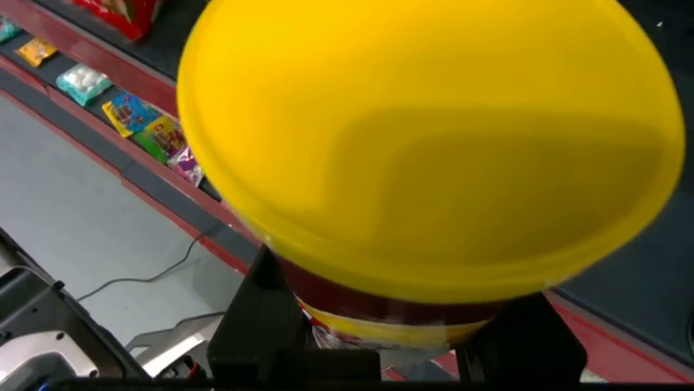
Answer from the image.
Seen from the camera, the point at (x=104, y=282) lies at a depth of 120.4 cm.
Seen from the camera, the point at (x=153, y=302) lies at a depth of 118.0 cm.
Seen from the camera, the point at (x=647, y=255) lies at a depth of 27.0 cm.
Seen from the camera, the point at (x=170, y=327) lies at a depth of 114.6 cm.
Seen from the camera, the point at (x=196, y=281) lies at a depth of 118.8 cm.
Seen from the camera, the point at (x=112, y=43) lies at a depth of 40.4 cm.
The point at (x=624, y=374) has a depth from the camera of 25.3 cm.
